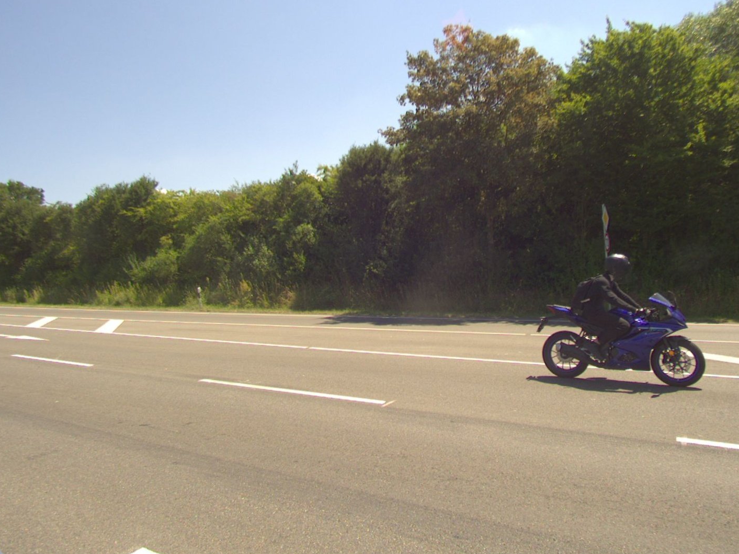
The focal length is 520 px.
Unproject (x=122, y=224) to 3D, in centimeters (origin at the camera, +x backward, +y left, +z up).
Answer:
(-3423, 1615, 333)

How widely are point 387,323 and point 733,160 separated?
38.8ft

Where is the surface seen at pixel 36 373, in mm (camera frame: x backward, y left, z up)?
(-8801, 5558, -1563)

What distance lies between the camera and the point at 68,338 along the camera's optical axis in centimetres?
1451

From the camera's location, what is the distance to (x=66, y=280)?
40194mm

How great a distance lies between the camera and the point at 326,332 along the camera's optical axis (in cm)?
1415

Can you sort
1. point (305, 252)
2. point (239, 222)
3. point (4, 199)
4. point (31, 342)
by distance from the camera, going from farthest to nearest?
point (4, 199) > point (239, 222) > point (305, 252) > point (31, 342)

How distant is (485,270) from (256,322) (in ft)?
29.7

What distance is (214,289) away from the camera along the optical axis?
28.4m

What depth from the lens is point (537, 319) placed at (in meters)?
7.16

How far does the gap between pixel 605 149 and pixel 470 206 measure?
5088 mm

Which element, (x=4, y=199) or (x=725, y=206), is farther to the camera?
(x=4, y=199)

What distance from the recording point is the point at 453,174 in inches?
701

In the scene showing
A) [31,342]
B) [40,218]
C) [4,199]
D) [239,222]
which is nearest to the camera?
[31,342]

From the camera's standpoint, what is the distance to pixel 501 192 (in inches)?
807

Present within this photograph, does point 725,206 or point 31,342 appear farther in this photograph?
point 725,206

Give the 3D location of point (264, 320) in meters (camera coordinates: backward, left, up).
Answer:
(-19.54, 3.91, -1.55)

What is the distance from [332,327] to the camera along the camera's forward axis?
15.7 metres

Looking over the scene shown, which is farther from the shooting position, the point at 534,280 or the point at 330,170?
the point at 330,170

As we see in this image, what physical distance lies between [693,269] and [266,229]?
64.7 ft

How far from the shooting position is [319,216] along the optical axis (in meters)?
26.6

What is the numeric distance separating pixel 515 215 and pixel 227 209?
16.7m

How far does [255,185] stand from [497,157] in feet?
59.9
